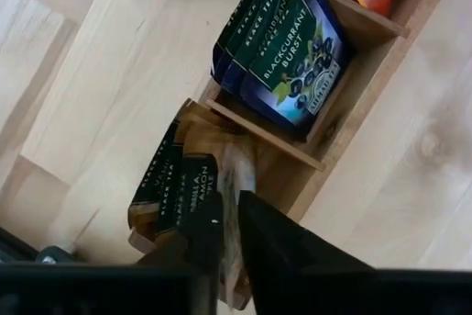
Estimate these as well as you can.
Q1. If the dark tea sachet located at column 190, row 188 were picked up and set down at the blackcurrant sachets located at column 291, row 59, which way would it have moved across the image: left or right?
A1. Right.

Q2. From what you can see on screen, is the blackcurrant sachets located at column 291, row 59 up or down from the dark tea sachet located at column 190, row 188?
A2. Up.

